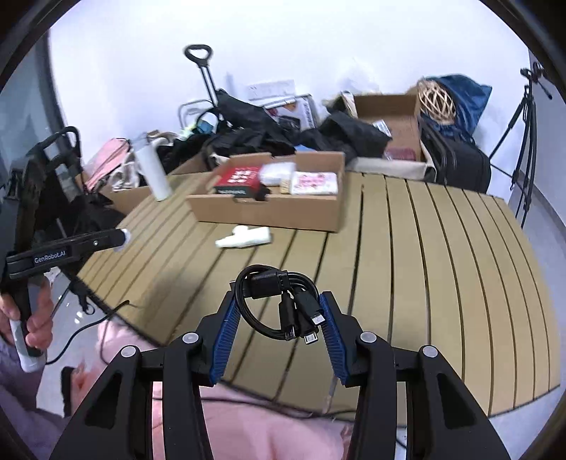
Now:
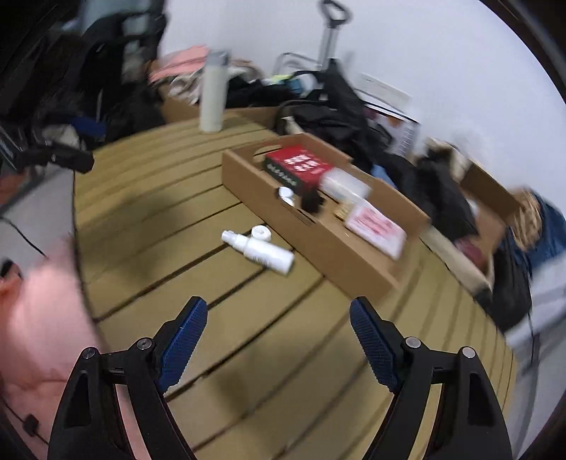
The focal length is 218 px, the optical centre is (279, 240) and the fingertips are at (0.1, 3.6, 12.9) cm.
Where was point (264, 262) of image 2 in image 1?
[253, 242]
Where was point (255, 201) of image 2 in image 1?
[225, 216]
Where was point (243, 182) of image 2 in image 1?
[211, 209]
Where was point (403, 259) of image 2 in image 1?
[340, 189]
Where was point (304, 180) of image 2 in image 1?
[249, 186]
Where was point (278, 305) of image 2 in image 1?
[276, 262]
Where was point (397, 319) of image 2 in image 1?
[363, 227]
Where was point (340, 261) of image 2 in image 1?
[300, 214]
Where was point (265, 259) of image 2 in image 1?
[253, 241]
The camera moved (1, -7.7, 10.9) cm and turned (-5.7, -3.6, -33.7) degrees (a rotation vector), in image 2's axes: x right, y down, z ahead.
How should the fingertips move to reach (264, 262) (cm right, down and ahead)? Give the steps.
In image 1: (253, 242)
Lens distortion: small
With the camera's turn undone = (253, 242) rotated by (5.7, 3.6, 33.7) degrees = (275, 211)
Shift in y = 211 - 262 = -51 px
Pixels from centre = 211 - 240 = -29 px
Depth = (focal length · move down - pixels from centre · move ahead) / shift = (218 · (-7.7) - (-29) · 10.9) / (-51) = (-1678.6 - (-316.1)) / (-51) = -1362.5 / (-51) = 26.7 cm
Right of the camera = (x - centre x) · depth / focal length = (264 - 279) · 26.7 / 218 = -1.8 cm
Down from the camera = (y - centre y) · depth / focal length = (262 - 240) · 26.7 / 218 = 2.7 cm
Offset = (right, down, depth) - fingertips = (-1.8, 2.7, 26.7) - (0.1, 3.6, 12.9) = (-1.9, -0.9, 13.8) cm
Would closing now pinch that exact spot? no
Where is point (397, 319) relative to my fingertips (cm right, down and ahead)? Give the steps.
In image 1: (363, 227)
Lens distortion: too large to triangulate
Estimated depth ≈ 26.0 cm
Right of the camera ≈ 16.6 cm
Down from the camera ≈ 11.2 cm
Offset = (right, down, depth) - fingertips = (16.6, 11.2, 26.0) - (0.1, 3.6, 12.9) = (16.5, 7.6, 13.1) cm
Would closing now pinch that exact spot? no
